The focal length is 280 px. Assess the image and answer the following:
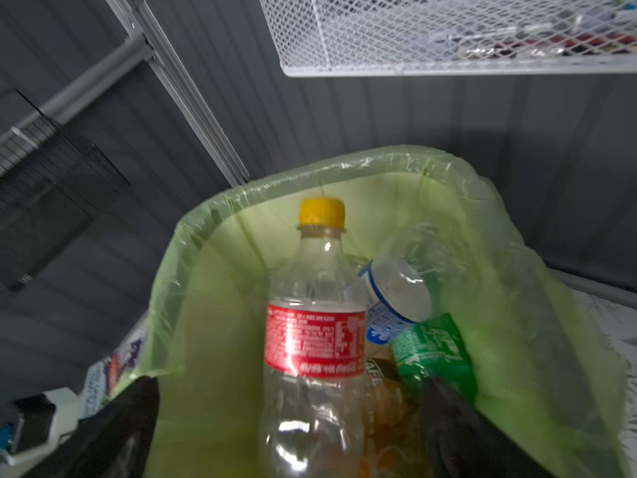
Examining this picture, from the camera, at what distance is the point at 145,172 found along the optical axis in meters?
0.583

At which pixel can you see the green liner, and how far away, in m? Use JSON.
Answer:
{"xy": [512, 268], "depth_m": 0.159}

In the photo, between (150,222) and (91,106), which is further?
(150,222)

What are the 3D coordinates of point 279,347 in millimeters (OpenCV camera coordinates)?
(-25, 61, 171)

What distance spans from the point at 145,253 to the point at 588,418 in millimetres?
735

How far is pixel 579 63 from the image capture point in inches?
5.97

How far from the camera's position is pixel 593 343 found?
13.2cm

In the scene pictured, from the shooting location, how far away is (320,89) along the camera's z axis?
1.399ft

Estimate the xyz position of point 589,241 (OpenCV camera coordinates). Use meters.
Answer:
(0.344, 0.002, 0.397)

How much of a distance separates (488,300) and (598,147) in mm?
245

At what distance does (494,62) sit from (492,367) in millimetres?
175

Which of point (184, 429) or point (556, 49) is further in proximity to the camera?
point (184, 429)

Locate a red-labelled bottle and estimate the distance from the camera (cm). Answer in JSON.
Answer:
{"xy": [315, 334], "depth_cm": 16.6}

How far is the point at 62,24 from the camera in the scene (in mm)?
406

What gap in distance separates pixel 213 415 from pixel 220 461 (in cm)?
3.0

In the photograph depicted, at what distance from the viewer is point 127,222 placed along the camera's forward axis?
58.2 centimetres

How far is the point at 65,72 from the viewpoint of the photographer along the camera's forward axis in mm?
424

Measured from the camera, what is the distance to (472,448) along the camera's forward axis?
0.075m

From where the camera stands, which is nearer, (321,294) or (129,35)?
(321,294)
